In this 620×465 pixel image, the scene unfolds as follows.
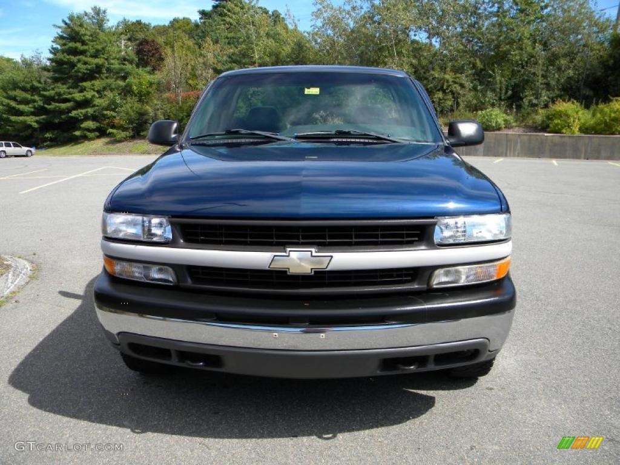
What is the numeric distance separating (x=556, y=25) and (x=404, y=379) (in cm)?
3134

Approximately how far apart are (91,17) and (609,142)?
43763 mm

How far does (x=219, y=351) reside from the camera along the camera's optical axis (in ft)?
7.95

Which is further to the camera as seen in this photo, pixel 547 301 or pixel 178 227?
pixel 547 301

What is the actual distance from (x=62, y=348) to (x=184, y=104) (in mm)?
37087

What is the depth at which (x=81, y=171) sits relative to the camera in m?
19.5

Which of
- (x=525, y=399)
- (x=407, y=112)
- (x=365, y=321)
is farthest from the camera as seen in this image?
(x=407, y=112)

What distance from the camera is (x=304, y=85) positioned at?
159 inches

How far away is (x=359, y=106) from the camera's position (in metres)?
3.85

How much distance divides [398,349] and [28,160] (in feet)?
119

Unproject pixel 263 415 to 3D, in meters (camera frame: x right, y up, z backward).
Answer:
(-0.24, -0.94, -2.81)

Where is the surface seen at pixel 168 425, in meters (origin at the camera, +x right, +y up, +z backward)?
(-0.71, -0.97, -2.72)

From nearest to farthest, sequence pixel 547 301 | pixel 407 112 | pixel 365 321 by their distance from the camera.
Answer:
pixel 365 321 → pixel 407 112 → pixel 547 301

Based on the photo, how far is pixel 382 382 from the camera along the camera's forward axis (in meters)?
3.15

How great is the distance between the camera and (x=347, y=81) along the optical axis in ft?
13.4

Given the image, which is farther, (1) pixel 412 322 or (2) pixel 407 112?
(2) pixel 407 112

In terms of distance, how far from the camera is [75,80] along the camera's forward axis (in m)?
47.9

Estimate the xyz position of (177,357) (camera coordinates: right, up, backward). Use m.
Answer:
(-0.62, -0.58, -2.54)

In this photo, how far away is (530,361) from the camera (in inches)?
136

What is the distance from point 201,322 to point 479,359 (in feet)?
4.29

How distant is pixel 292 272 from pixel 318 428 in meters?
0.86

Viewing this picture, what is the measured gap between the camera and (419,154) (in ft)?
10.5
